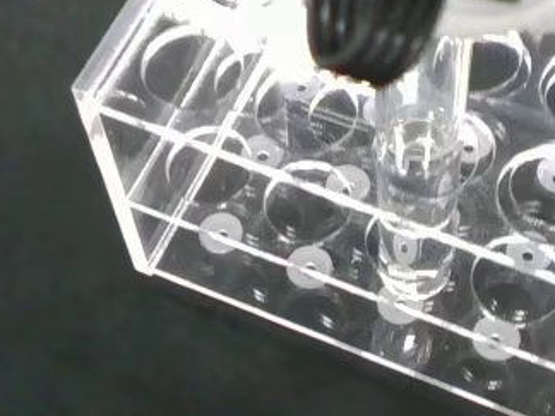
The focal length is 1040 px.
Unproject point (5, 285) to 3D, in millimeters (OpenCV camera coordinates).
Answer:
(-67, 19, 261)

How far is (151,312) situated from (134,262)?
0.047 ft

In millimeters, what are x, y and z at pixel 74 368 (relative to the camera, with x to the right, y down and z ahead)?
(-48, 39, 250)

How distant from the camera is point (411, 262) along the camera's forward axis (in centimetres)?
23.0

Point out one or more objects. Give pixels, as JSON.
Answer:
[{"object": "clear test tube", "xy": [413, 196]}, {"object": "clear plastic rack", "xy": [264, 214]}]

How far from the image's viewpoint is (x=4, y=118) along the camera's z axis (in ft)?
0.931

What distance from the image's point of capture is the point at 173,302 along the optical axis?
0.257 meters

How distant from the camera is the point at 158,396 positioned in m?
0.246

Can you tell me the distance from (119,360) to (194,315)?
0.021 meters

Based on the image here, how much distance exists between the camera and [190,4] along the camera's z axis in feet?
0.729

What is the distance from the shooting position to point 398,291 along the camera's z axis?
0.806 ft

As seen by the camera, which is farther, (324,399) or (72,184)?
(72,184)

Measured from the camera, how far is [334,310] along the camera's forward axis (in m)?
0.253

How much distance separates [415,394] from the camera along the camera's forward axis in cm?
24.4

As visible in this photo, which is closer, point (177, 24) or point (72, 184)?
point (177, 24)

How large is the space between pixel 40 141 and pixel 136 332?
6.2 centimetres

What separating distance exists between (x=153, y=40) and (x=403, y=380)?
0.098 meters
